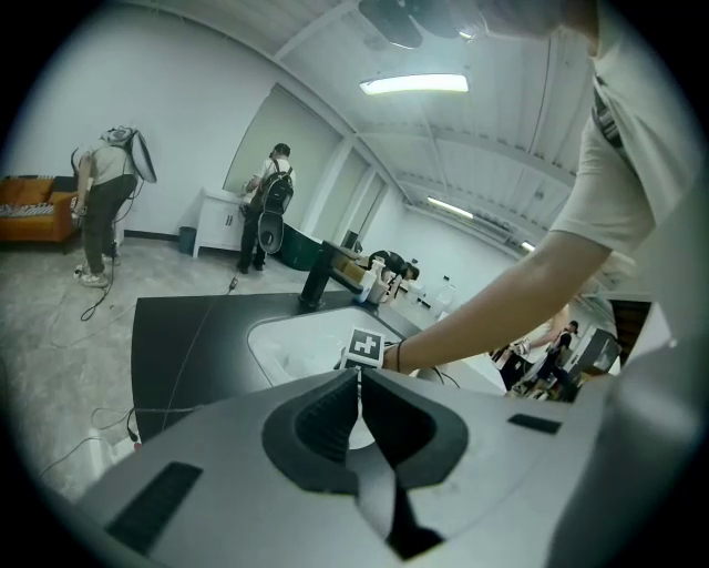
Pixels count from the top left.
Q1. How far into the scene is pixel (388,176), counting from the camera? Answer in feet. Digits only.
A1. 13.1

Q2. How far into the scene is pixel (336,235), counting from the camera? Answer in feet. Digits only.
A2. 13.4

Q3. How far into the scene is pixel (394,180), counting from the camera? Answer in feet. Digits only.
A3. 13.4

Q4. How far into the scene is pixel (221,254), counting from the camera? Answer in feet. Digits only.
A4. 6.4

Q5. How far into the scene is pixel (315,133), counting from the camera? Answer in feet. Digits only.
A5. 7.7

Q6. How far into the scene is pixel (448,149), counting from the camera? Answer in feet. Digits only.
A6. 6.9

